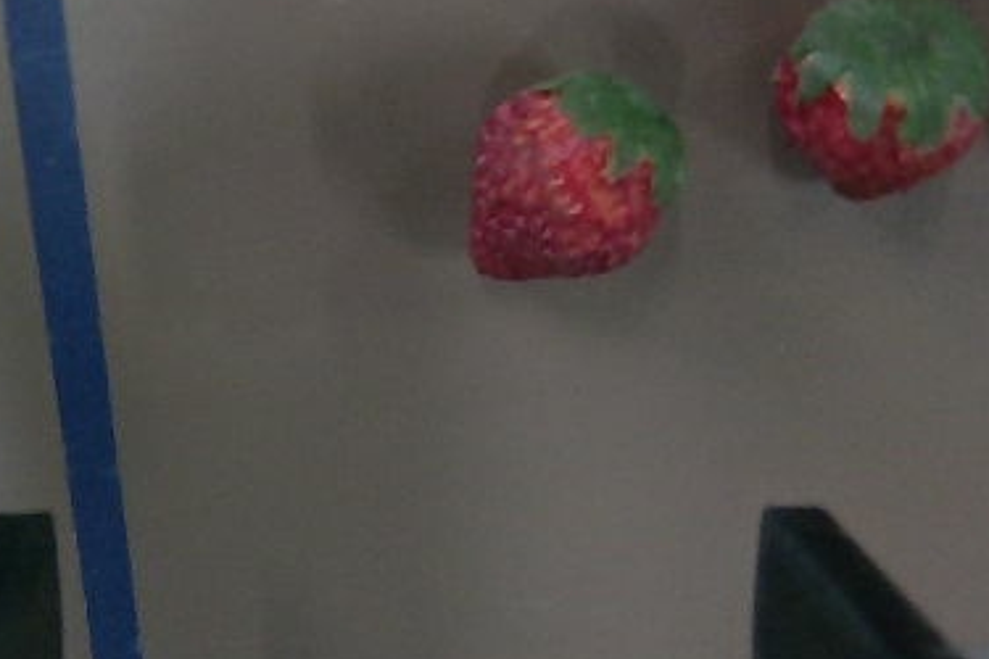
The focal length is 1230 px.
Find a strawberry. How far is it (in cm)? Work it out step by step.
Position in the image: (578, 154)
Edge pixels: (476, 176), (681, 176)
Span in pixels = 681 − 476 = 205 px
Real span ≈ 3.2 cm
Depth = focal length × real span / span in pixels = 1230 × 3.2 / 205 = 19.2 cm
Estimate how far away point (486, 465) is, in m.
0.234
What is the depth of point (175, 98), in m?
0.207
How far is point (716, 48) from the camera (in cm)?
20.9
